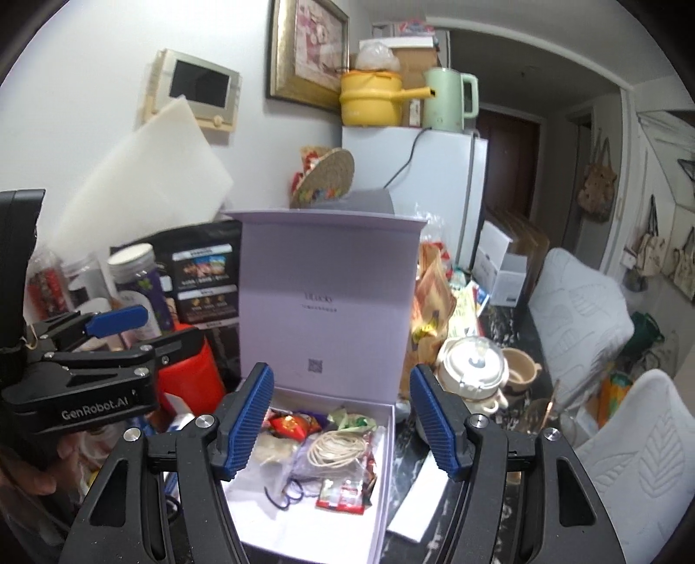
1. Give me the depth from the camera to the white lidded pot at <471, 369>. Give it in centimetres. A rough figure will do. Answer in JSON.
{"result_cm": 26}
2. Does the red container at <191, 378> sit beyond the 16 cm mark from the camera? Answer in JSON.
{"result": true}
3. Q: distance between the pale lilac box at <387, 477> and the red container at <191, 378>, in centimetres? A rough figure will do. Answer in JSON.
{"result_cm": 26}
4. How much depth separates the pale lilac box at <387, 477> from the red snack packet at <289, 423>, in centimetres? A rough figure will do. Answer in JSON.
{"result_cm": 6}
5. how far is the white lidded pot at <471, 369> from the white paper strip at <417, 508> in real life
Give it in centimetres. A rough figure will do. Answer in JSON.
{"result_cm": 18}
